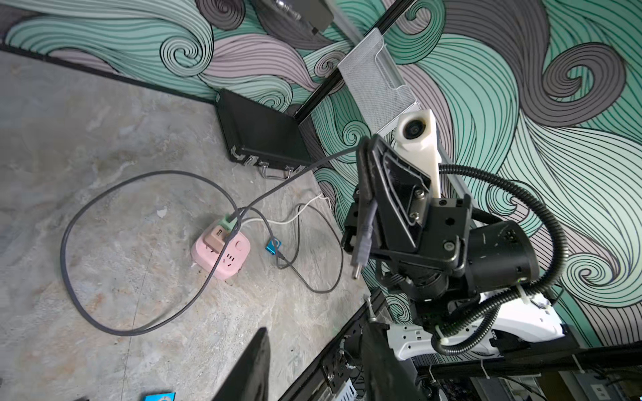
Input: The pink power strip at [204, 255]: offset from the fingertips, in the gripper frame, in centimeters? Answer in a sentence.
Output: Go 21.4 cm to the left, 18.6 cm down and 28.0 cm forward.
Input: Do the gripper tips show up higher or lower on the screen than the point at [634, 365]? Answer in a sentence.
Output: In the shot, the gripper tips appear higher than the point at [634, 365].
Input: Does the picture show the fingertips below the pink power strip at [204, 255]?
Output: Yes.
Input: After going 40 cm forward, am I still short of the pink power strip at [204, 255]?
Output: No.
